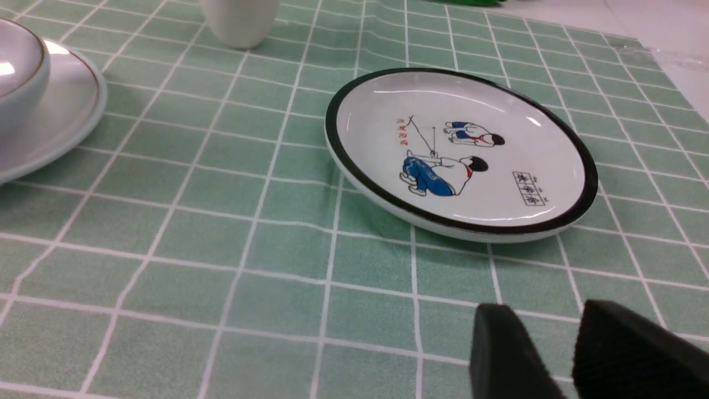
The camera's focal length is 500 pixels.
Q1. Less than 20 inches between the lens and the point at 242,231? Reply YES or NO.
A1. YES.

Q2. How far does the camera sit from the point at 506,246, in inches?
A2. 12.3 inches.

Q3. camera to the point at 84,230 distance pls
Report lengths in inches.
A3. 10.6 inches.

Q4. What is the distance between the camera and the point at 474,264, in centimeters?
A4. 29.8 centimeters.

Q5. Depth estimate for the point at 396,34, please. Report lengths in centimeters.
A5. 51.7 centimeters.

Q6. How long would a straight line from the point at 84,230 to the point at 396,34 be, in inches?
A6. 14.2 inches.

